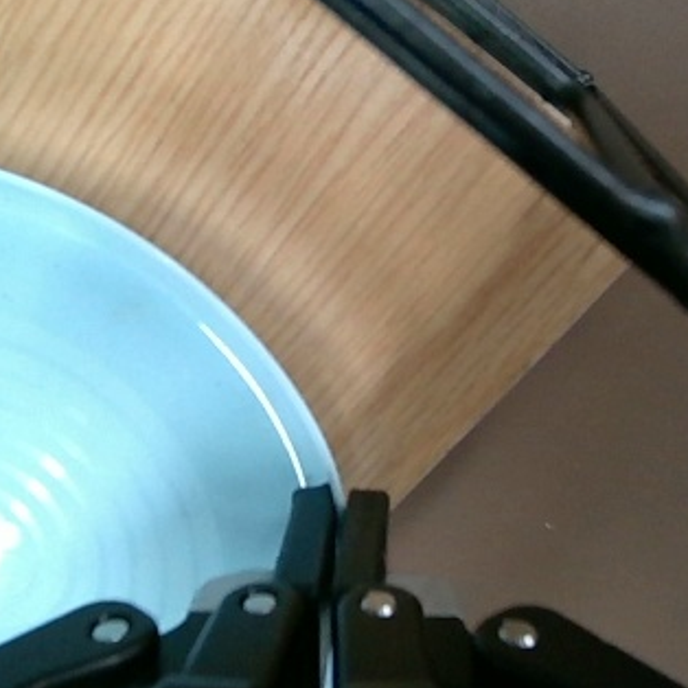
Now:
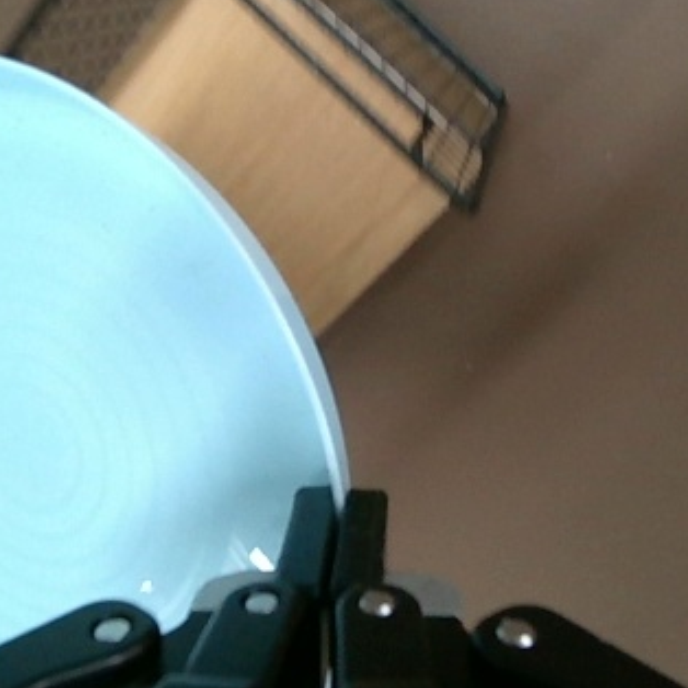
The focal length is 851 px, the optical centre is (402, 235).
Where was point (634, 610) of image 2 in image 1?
out of view
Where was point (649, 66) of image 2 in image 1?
out of view
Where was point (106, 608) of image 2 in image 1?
on the gripper
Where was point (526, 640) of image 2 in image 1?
on the gripper
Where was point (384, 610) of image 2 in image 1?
on the gripper
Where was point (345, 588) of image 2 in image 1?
on the gripper
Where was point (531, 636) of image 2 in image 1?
on the gripper
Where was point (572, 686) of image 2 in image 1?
on the gripper
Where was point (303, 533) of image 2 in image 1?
on the gripper
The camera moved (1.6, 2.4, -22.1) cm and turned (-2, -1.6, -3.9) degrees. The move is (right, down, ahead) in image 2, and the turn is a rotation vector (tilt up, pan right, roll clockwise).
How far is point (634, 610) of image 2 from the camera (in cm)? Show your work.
Match in image 1: out of view, so can't triangulate
Depth ≈ 61.6 cm
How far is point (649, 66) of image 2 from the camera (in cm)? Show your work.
Match in image 1: out of view, so can't triangulate
Depth ≈ 50.0 cm
